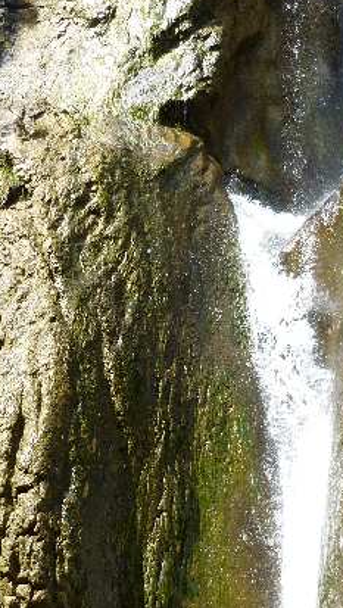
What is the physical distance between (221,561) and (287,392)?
2.22 m

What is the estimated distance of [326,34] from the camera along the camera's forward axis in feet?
55.6

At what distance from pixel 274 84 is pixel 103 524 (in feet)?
30.2

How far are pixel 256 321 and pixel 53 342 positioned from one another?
9.84ft

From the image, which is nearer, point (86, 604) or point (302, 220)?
point (86, 604)

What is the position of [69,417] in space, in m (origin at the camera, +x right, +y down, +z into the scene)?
(-0.93, 1.04, 8.93)

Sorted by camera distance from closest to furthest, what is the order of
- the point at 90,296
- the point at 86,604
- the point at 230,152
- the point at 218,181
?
the point at 86,604 → the point at 90,296 → the point at 218,181 → the point at 230,152

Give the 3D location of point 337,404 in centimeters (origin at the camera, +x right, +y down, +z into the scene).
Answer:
(170, 102, 999)

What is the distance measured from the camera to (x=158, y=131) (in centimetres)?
1244

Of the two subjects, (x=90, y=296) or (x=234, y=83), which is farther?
(x=234, y=83)

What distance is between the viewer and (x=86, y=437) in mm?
9017

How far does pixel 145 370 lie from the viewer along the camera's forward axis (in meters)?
9.95

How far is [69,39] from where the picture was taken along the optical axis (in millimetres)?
16030

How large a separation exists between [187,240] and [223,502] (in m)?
3.23

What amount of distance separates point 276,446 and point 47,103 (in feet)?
18.1

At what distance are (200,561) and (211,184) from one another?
4.99 m

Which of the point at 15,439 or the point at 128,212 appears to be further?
the point at 128,212

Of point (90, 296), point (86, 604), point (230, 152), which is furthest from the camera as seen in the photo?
point (230, 152)

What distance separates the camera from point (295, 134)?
15.6 metres

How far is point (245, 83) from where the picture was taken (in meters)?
15.6

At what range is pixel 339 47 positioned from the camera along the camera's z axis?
1706cm

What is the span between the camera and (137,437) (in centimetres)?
954

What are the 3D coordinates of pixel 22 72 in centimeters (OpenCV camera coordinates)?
(-239, -369, 1614)
